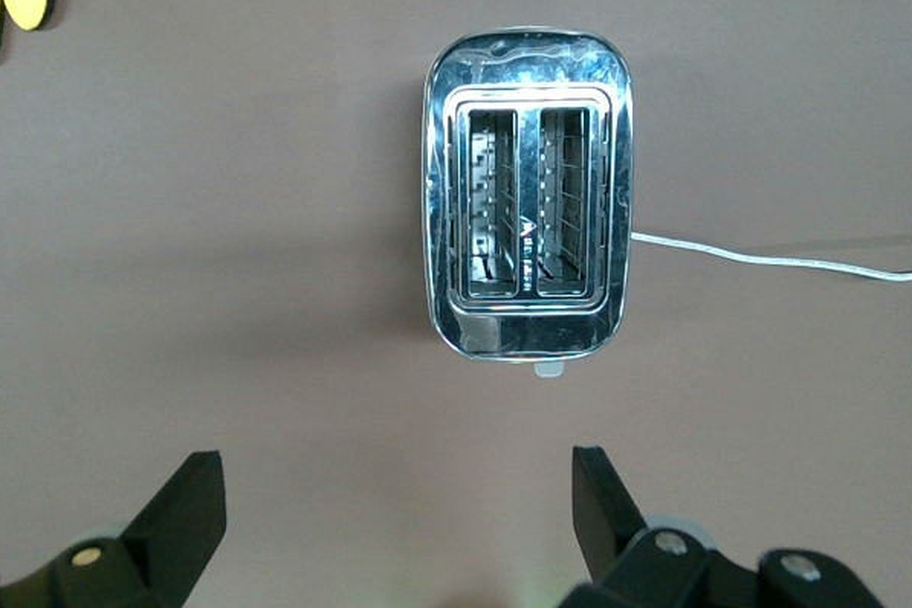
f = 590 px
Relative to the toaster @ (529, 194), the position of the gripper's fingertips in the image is lower.
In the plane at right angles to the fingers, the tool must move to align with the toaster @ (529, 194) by 81 mm to the right and 64 mm up.
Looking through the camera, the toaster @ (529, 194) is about 436 mm away.
